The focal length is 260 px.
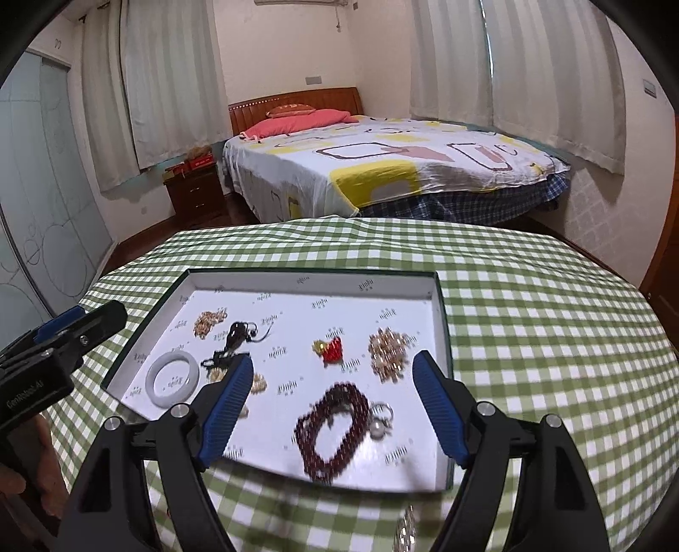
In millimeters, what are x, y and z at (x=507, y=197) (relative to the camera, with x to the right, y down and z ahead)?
(639, -340, 736)

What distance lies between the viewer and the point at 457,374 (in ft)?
0.667

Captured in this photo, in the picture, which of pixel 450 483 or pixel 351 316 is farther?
pixel 351 316

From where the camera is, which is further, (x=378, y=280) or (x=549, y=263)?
(x=549, y=263)

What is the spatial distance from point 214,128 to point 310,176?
198.6 centimetres

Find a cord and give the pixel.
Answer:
(235,333)

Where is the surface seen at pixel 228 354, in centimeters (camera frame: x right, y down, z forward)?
(-10.3, 6.4, 24.5)

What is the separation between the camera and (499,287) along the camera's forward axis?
0.276 meters

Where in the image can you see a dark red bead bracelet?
(333, 429)

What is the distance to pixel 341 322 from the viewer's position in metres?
0.270

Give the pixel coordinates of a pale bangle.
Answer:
(172, 380)

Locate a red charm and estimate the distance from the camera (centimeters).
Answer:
(331, 348), 23.3 centimeters

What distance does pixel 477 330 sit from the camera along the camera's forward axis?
9.33 inches

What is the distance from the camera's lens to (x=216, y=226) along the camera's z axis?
1873 millimetres

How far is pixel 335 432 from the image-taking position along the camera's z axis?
0.180 meters

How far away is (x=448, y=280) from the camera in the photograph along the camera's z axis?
0.979 ft

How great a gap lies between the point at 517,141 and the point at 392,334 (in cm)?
154.6

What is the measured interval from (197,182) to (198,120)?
62.6 centimetres

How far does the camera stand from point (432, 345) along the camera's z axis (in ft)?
0.755

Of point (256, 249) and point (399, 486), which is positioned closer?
point (399, 486)

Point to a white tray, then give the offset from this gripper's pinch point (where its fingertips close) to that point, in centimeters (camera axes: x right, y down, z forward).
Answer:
(314, 280), offset (-2.0, -4.9, 17.0)

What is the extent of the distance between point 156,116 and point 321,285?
2397 millimetres
